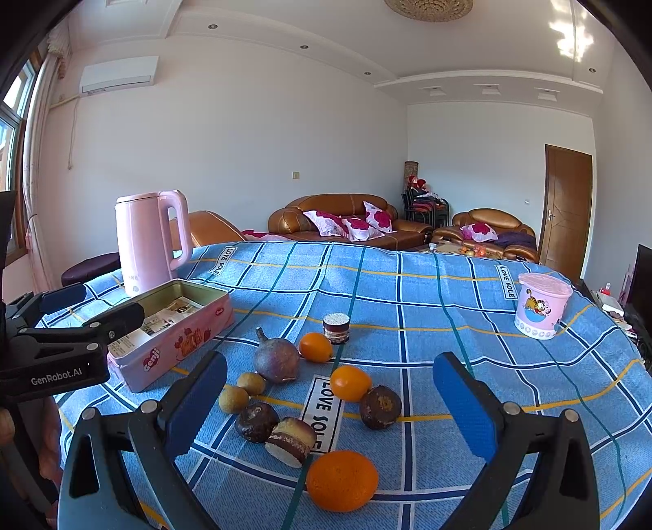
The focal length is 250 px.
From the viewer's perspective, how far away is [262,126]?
2.32m

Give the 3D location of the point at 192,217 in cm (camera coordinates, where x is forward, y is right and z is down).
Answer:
(129.8, -81.1, -37.8)

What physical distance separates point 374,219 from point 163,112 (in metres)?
2.73

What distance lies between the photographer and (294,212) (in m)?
2.59

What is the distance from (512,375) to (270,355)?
27.6 centimetres

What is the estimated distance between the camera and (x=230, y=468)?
0.14m

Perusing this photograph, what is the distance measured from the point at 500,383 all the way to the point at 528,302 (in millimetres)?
170

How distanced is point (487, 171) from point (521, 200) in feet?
2.45

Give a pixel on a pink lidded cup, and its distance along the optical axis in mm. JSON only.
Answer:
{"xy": [542, 306], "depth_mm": 270}

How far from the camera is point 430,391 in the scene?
221mm

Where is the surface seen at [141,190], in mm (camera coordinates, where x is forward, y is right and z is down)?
(1683, -1695, -814)

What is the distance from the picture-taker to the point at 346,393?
0.21m

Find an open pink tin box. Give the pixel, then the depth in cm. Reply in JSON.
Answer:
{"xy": [179, 326], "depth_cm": 25.8}

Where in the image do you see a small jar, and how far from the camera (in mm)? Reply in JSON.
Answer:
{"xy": [336, 327], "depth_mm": 304}

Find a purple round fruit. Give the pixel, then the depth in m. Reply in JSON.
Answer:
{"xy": [276, 361], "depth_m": 0.226}

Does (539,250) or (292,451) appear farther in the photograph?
(539,250)

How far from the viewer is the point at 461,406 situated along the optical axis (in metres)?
0.08

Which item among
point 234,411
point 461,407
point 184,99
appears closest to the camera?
point 461,407

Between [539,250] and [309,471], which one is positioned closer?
[309,471]

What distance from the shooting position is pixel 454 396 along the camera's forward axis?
8.3 centimetres

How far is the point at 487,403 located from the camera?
66mm
